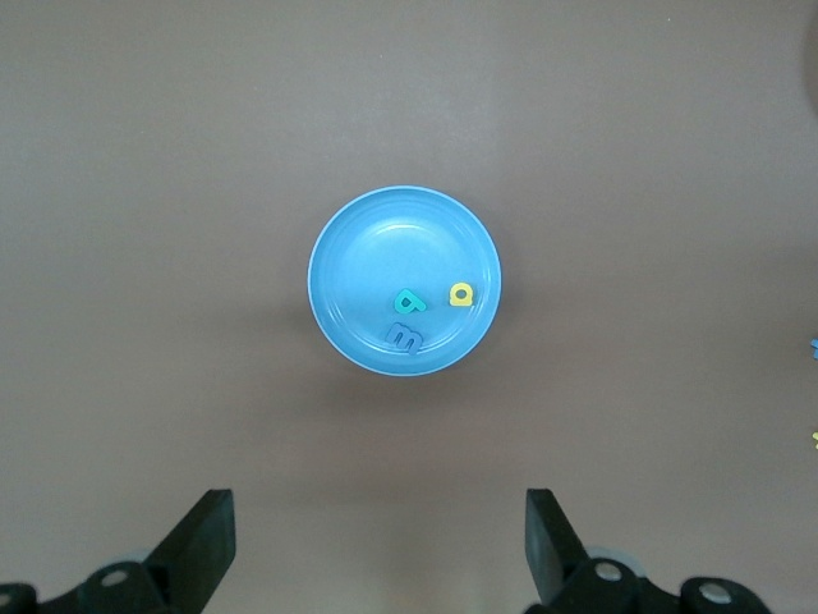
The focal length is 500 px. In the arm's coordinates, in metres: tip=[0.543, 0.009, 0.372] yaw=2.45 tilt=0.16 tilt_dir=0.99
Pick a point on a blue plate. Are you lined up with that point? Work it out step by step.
Blue plate: pixel (404, 262)
Going straight down, the gripper lands at: (396, 284)
Gap right in the image ≈ 0.009 m
Gap up in the image ≈ 0.023 m
Image right, in the arm's axes = (cos(yaw), sin(yaw)) = (cos(2.45), sin(2.45)) = (-0.770, 0.638)
Image up, in the arm's axes = (-sin(yaw), cos(yaw)) = (-0.638, -0.770)
Move = gap right * image right + gap up * image up = 0.009 * (-0.770, 0.638) + 0.023 * (-0.638, -0.770) = (-0.022, -0.012) m
Goal = tip + move = (0.543, 0.009) + (-0.022, -0.012) = (0.521, -0.003) m
Distance to move = sqrt((-0.022)^2 + (-0.012)^2) = 0.025 m
Lined up (within 0.02 m)? 0.025 >= 0.02, so no
